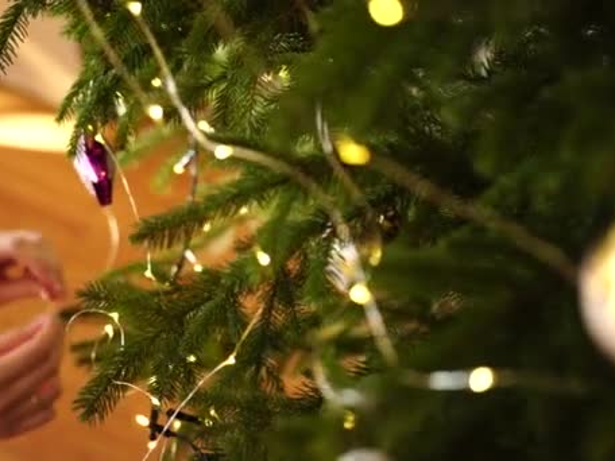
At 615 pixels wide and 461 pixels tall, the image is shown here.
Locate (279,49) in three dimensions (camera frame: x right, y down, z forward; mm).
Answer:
(-25, -166, 730)

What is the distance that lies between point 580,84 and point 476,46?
0.55 feet

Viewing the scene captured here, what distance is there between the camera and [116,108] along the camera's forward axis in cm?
78

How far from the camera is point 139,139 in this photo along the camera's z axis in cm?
102

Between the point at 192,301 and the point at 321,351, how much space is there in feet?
0.92

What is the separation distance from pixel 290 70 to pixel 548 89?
28 centimetres

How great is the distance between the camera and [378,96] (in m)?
0.44

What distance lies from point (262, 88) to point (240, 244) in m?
0.18

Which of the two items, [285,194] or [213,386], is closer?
[285,194]

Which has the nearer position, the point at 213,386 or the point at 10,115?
the point at 213,386

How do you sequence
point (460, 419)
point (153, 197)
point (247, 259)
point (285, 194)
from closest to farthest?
point (460, 419) < point (285, 194) < point (247, 259) < point (153, 197)

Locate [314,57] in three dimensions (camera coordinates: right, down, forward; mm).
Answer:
(4, -103, 476)

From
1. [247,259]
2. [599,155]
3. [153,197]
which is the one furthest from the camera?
[153,197]

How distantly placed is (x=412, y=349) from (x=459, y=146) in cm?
21

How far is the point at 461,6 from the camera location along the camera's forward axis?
1.42 ft

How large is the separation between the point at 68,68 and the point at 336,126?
127 centimetres

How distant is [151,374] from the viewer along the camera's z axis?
75cm

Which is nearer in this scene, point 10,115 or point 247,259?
point 247,259

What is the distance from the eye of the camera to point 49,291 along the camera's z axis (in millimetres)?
722

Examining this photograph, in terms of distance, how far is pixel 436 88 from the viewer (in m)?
0.66

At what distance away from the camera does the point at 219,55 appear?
2.58ft

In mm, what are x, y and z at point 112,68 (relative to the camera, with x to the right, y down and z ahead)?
(-182, -152, 740)

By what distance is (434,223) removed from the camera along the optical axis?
63cm
